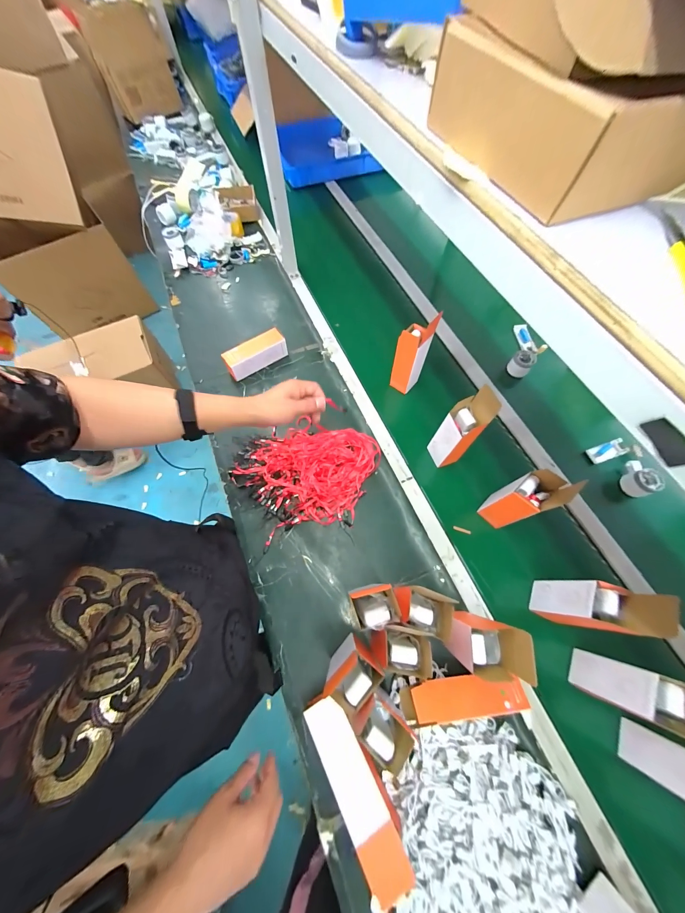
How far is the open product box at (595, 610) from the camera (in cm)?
51.0
